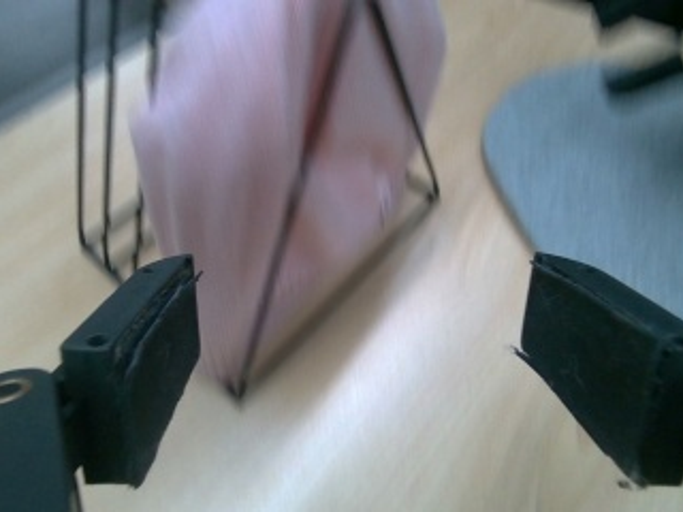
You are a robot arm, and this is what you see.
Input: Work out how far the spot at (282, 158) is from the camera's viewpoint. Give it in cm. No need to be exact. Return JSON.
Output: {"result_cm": 14}
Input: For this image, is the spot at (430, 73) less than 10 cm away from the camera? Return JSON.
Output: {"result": false}
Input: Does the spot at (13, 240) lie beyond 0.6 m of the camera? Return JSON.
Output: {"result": false}
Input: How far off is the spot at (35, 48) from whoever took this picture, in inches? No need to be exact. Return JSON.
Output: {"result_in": 56}
